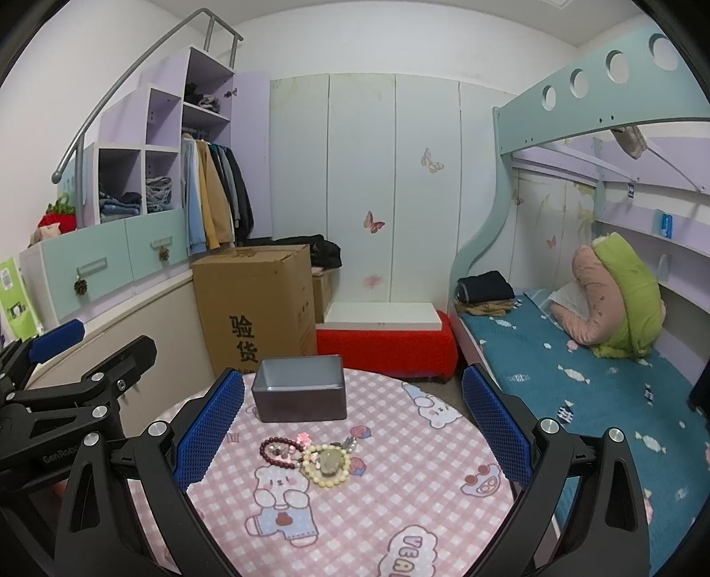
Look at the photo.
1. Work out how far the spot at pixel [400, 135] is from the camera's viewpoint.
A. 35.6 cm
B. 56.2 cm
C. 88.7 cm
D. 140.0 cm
D. 140.0 cm
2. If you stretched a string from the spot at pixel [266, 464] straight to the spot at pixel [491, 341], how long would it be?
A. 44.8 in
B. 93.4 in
A. 44.8 in
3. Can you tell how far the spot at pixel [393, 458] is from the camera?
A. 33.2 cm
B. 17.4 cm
A. 33.2 cm
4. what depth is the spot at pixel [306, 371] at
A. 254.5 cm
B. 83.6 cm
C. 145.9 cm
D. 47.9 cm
D. 47.9 cm
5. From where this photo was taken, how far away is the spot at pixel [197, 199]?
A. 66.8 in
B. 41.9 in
B. 41.9 in
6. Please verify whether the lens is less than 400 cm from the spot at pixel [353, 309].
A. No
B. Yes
B. Yes
